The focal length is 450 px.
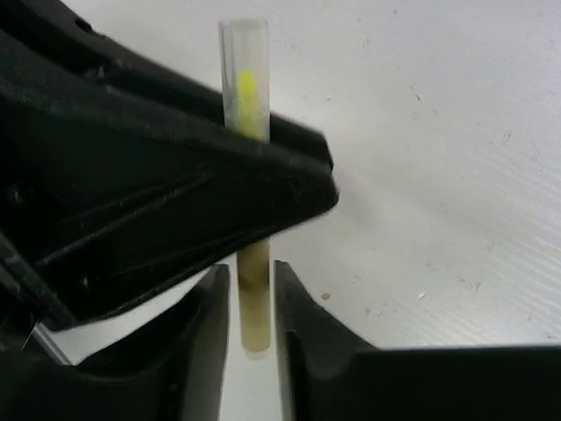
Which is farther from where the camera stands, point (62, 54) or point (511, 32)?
point (511, 32)

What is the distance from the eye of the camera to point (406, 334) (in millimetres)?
228

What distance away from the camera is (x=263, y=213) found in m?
0.122

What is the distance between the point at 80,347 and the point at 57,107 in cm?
34.1

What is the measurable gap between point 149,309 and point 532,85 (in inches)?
10.70

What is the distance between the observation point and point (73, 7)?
0.351 m

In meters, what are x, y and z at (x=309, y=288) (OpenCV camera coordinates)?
(0.017, 0.045, 0.256)

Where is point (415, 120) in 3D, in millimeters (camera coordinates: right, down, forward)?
(65, -44, 218)

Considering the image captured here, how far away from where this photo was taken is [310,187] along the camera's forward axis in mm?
121

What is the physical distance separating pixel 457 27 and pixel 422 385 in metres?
0.210

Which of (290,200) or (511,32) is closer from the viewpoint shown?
(290,200)

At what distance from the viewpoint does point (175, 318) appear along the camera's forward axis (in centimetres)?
9.6

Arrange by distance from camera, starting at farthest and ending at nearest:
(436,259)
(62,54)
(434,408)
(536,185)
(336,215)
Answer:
(336,215) → (436,259) → (536,185) → (62,54) → (434,408)

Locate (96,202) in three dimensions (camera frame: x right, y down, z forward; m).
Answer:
(-0.047, -0.002, 0.113)

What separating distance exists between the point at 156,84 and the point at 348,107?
135mm

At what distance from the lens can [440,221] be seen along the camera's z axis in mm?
215

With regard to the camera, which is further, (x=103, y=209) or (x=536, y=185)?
(x=536, y=185)

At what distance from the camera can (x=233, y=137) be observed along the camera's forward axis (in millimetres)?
113

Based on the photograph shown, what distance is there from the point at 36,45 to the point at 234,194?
2.46 inches

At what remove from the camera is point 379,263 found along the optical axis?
233mm

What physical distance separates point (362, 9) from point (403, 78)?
42 mm

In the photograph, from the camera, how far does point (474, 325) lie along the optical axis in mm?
211

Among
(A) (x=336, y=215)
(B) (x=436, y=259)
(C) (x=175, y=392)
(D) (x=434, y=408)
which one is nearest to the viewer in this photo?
(D) (x=434, y=408)
